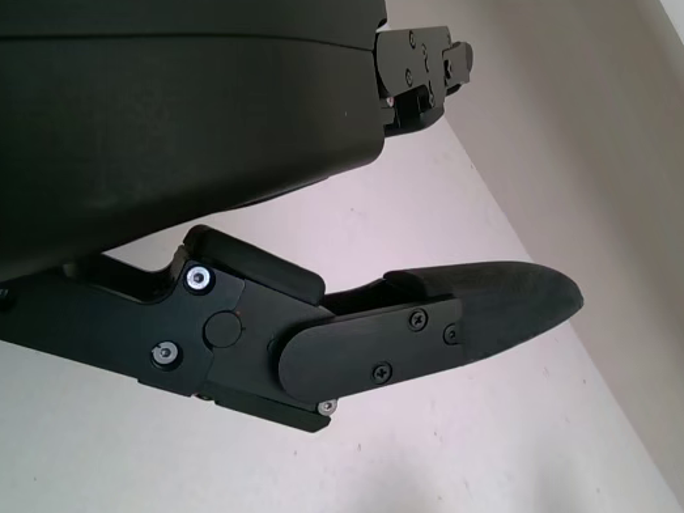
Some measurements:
Of the surface at <110, 483> and the surface at <215, 463>, the more distant from the viewpoint is the surface at <215, 463>.
The distance between the lens and the surface at <85, 503> is 0.138 metres.
The range from the camera to the surface at <52, 482> is 0.135 metres.
From where the picture was taken, the surface at <140, 441> is about 0.156 metres away.
The surface at <188, 449> has a depth from the camera of 0.168 metres.
The estimated distance from the surface at <110, 483> to the surface at <215, 463> is 0.037 metres.
Measured in 3D, the distance from the surface at <188, 449> to the surface at <258, 445> is 0.031 metres.
Measured in 3D, the distance from the surface at <85, 503> to the surface at <140, 441> is 0.023 metres.
